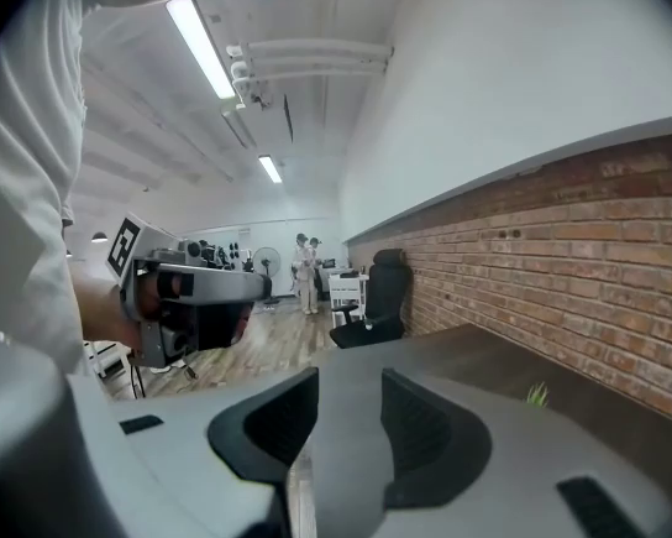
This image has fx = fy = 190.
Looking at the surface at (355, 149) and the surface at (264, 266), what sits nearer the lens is the surface at (355, 149).
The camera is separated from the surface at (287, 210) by 4.61 metres.
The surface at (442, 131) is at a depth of 0.72 metres.
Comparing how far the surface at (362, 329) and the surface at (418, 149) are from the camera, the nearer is the surface at (418, 149).
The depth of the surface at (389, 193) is 1.48 metres.
